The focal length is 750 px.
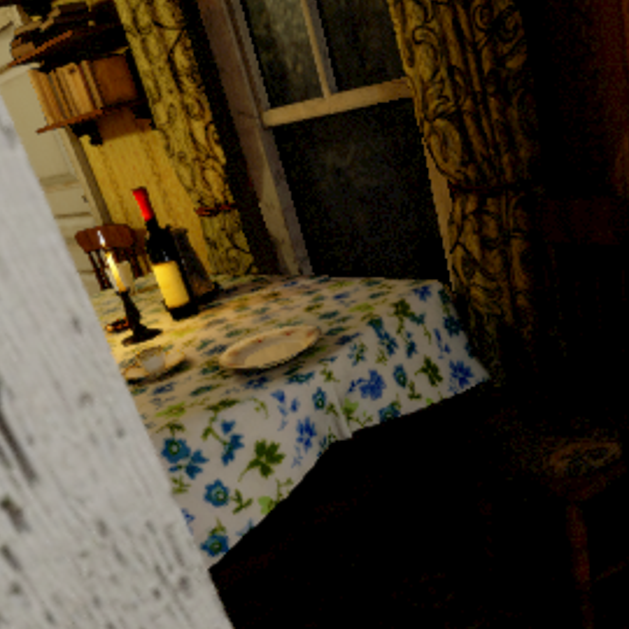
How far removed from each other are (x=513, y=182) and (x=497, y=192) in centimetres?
6

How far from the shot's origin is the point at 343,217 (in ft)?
9.93

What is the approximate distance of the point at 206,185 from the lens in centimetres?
325

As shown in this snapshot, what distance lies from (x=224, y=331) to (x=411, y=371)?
673 millimetres

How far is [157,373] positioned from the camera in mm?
2238

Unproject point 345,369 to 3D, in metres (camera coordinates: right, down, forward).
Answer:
(0.09, 0.16, 2.04)

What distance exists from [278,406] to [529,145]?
0.96 m

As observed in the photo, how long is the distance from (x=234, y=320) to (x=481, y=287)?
87cm

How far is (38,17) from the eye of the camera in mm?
4163

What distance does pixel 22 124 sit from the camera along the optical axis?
502cm

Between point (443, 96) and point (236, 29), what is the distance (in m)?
1.18

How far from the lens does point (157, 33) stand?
307cm

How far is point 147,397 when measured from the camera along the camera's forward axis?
2119 mm

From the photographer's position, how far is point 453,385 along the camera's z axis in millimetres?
2309

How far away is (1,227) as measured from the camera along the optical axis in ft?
1.25

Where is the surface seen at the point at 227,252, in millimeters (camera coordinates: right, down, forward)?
(-354, -231, 3332)

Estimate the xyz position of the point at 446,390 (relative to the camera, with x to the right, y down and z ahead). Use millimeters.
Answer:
(417, 247, 2283)
